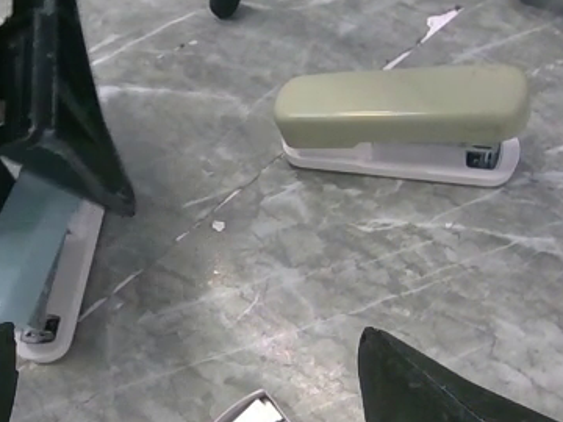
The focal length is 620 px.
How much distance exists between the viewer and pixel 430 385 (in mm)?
105

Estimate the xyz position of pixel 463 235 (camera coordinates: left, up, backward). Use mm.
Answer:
(-78, -11, -279)

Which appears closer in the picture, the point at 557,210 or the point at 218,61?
the point at 557,210

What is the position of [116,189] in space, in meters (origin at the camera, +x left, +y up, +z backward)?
(0.071, 0.009, -0.261)

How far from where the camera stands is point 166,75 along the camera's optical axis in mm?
358

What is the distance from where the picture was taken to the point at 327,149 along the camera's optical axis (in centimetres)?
28.9

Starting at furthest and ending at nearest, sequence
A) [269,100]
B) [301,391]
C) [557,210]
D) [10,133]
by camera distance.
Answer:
[269,100]
[557,210]
[301,391]
[10,133]

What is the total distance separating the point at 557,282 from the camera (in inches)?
10.32

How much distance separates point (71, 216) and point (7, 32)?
8.4cm

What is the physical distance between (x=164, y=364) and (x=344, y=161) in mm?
127

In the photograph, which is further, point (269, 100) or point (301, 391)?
point (269, 100)

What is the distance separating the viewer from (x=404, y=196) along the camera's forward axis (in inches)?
11.57

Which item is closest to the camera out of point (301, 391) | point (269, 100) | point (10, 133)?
point (10, 133)

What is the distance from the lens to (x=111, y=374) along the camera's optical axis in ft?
0.873

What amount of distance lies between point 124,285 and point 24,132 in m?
0.109

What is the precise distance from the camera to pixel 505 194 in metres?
0.287

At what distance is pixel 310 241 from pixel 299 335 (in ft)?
0.151

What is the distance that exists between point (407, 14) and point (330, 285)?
0.164 m

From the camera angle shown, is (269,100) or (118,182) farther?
(269,100)

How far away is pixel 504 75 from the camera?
257mm

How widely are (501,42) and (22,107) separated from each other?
0.240 meters

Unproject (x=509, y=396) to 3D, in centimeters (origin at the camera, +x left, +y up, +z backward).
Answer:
(-8.6, -7.1, -24.0)

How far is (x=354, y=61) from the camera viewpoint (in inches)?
13.40
